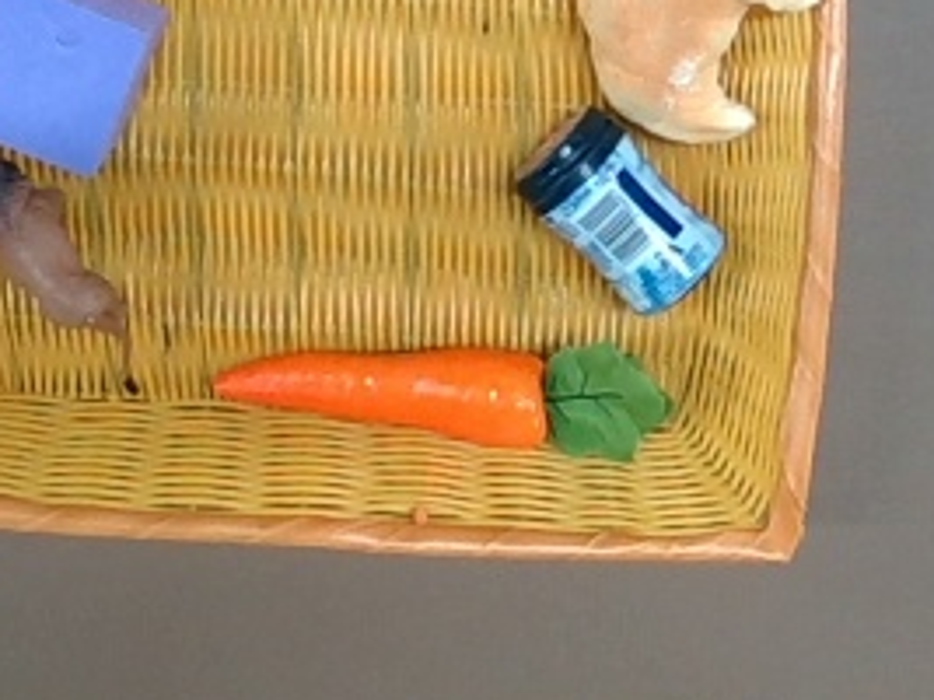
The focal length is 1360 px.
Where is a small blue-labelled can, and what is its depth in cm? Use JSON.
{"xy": [589, 183], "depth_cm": 52.8}
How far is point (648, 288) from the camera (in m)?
0.536
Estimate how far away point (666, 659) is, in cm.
61.3
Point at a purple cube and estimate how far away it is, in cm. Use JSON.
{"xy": [68, 43], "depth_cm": 50.2}
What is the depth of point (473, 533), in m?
0.540
